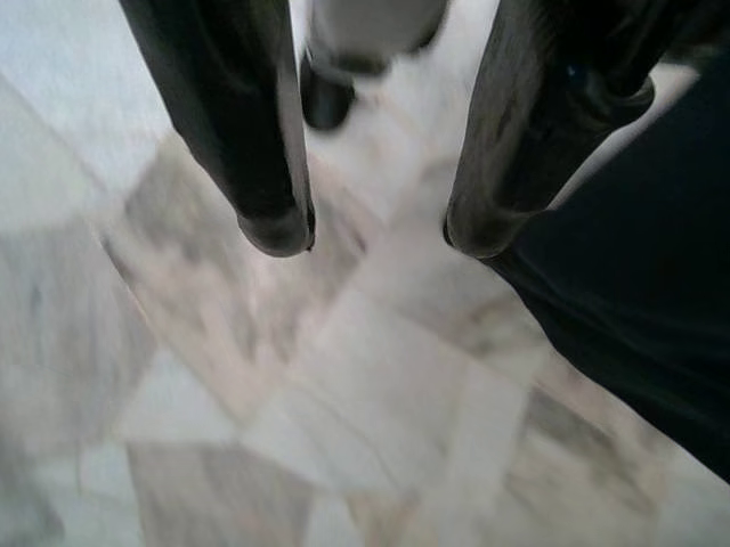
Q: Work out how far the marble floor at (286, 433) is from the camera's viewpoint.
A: 680 mm
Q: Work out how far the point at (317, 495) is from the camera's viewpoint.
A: 709 mm
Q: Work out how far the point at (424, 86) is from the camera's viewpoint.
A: 605 mm
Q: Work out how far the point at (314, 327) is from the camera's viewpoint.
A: 651 mm
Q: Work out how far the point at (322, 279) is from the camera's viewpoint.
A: 639 mm
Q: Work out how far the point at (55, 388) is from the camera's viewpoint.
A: 629 mm
